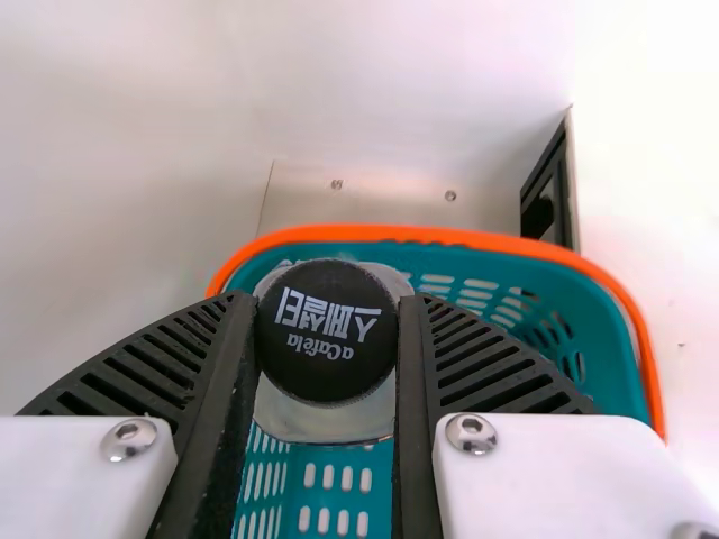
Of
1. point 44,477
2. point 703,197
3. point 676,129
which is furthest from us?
point 676,129

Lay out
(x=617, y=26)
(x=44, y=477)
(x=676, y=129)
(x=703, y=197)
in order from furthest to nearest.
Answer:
(x=676, y=129)
(x=703, y=197)
(x=617, y=26)
(x=44, y=477)

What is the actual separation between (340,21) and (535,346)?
12.19 inches

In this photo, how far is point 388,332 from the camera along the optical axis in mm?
113

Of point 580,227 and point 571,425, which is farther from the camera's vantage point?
point 580,227

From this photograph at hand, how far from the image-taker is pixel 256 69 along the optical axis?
0.407 meters

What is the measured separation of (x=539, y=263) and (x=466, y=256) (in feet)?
0.160

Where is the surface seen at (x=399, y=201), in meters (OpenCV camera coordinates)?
(0.049, -0.074, 0.534)

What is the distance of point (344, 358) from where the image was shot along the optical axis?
11.0 centimetres

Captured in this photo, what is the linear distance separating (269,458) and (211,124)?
284 millimetres

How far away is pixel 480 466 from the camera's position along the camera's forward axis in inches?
2.44

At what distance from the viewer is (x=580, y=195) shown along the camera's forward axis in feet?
1.205

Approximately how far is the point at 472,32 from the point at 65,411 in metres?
0.370

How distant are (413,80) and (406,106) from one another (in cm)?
3.5

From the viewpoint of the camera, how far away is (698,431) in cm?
29.9

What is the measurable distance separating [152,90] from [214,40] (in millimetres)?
89

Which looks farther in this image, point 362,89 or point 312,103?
point 312,103

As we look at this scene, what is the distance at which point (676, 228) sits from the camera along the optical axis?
13.98 inches

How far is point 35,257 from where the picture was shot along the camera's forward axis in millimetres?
227

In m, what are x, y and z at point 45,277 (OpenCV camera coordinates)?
(-0.170, 0.008, 0.235)

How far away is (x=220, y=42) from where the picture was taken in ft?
1.211

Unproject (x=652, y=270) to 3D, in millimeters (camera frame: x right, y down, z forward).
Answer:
(231, 6, 343)

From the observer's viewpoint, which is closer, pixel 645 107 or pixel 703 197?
pixel 703 197
